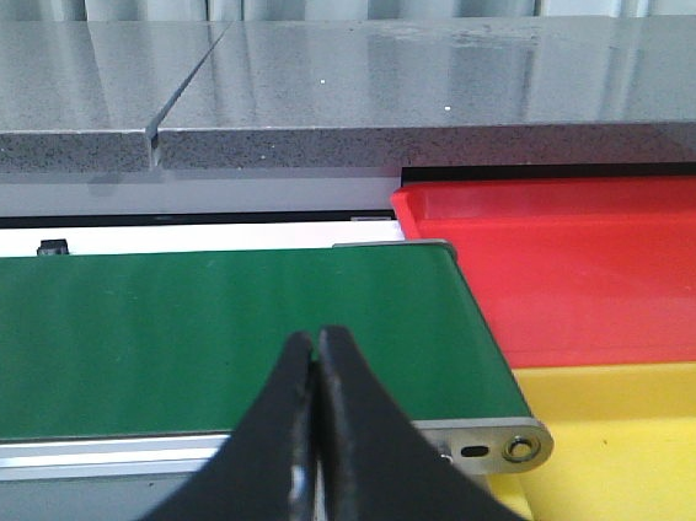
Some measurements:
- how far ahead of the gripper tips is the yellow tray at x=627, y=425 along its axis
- about 17.8 cm
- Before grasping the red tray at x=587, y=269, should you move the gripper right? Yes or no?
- yes
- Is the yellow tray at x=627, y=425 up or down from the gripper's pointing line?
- down
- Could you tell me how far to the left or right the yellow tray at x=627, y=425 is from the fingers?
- 17.0 cm to the right
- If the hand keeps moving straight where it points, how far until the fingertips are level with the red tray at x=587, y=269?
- about 34.2 cm
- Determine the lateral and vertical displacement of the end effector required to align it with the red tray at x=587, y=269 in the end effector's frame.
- 21.4 cm to the right, then 14.3 cm down
